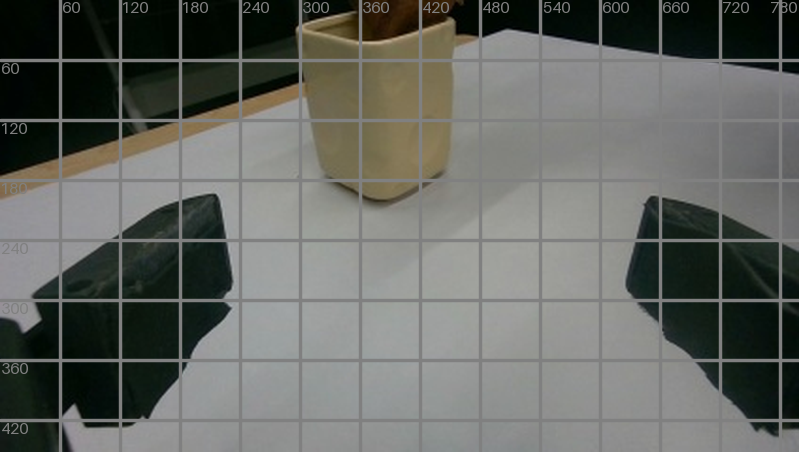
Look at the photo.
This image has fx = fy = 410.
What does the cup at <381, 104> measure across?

About 9.8 centimeters.

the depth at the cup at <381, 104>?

About 24.0 centimeters.

